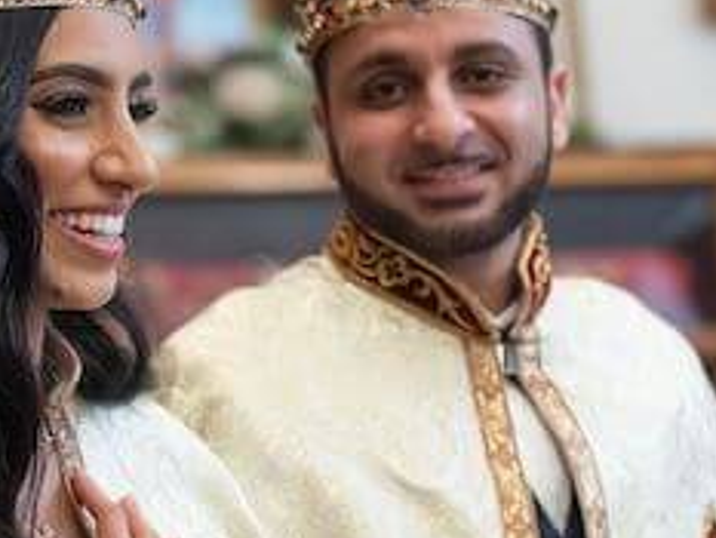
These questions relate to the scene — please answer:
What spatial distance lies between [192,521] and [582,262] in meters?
3.74

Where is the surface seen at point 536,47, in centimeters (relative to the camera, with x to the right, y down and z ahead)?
(20, -25, 275)

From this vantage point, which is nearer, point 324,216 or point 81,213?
point 81,213

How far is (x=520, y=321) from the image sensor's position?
9.07 feet

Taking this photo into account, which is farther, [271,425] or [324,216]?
[324,216]

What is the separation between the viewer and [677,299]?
239 inches

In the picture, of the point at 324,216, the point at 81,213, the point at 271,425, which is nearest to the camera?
the point at 81,213

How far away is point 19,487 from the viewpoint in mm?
2078

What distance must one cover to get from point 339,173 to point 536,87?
24 cm

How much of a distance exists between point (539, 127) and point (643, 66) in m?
3.95

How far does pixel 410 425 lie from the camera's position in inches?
105

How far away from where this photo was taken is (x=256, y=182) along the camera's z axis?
220 inches

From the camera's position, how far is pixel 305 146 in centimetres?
580

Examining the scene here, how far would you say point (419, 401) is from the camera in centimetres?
270

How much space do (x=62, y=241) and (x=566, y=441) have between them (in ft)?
2.69

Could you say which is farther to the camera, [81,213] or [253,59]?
[253,59]

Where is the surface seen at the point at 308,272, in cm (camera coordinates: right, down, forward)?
(-6, 0, 284)

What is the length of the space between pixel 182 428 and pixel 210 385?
273 mm

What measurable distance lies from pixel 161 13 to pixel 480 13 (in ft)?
10.7

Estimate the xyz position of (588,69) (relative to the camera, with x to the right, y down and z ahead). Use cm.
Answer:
(61, -53, 647)

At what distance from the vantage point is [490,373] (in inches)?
108

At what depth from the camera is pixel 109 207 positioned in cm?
208

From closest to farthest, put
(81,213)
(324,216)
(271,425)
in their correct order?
(81,213)
(271,425)
(324,216)
